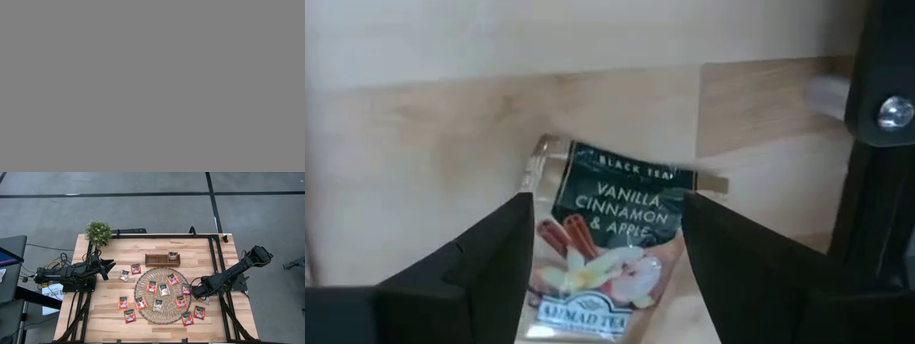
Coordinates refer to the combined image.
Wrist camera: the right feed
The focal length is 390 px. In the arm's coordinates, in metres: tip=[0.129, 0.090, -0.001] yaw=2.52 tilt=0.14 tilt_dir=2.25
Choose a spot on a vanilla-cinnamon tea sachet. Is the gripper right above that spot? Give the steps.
Vanilla-cinnamon tea sachet: pixel (600, 237)
Spot straight below the gripper: (605, 194)
Gap right in the picture ≈ -0.002 m
Gap up in the picture ≈ -0.015 m
Picture right, in the arm's axes = (cos(yaw), sin(yaw)) = (cos(2.52), sin(2.52)) = (-0.813, 0.582)
Picture up, in the arm's axes = (-sin(yaw), cos(yaw)) = (-0.582, -0.813)
Move = gap right · picture right + gap up · picture up = -0.002 · (-0.813, 0.582) + (-0.015) · (-0.582, -0.813) = (0.010, 0.011) m
New position = tip + move = (0.129, 0.090) + (0.010, 0.011) = (0.139, 0.101) m
Length of the move = √(0.010² + 0.011²) = 0.015 m
Lined up (within 0.02 m)? 0.015 < 0.02, so yes
